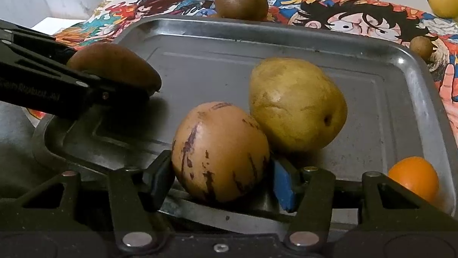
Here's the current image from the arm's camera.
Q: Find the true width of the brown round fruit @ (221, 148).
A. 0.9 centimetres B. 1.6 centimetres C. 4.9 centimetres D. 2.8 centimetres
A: C
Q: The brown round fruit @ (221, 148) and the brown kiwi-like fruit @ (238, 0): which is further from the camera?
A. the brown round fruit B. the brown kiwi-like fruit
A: B
